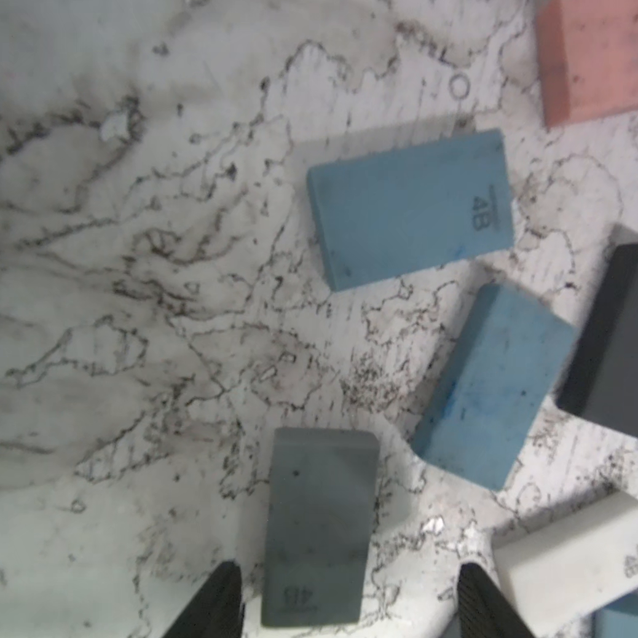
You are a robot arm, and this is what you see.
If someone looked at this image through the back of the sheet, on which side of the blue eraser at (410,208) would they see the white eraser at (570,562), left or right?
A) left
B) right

A)

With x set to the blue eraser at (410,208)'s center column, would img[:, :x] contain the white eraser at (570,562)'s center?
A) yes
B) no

B)

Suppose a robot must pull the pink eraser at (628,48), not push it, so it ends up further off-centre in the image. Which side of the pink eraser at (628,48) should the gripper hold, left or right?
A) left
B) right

B)

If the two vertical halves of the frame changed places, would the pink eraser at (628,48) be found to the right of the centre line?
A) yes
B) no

B)

